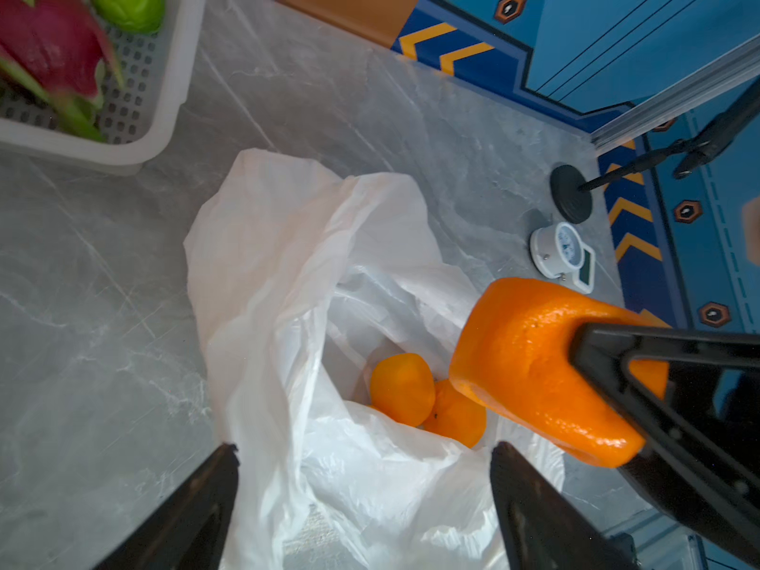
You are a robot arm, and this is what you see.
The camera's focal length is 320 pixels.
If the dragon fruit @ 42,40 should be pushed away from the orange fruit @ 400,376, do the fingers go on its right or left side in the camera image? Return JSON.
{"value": "right"}
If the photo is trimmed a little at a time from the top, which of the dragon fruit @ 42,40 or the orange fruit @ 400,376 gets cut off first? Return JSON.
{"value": "the dragon fruit"}
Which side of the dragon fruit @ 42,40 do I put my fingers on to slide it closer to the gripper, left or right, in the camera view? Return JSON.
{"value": "left"}
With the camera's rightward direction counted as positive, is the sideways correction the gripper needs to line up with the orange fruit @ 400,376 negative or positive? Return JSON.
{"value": "positive"}
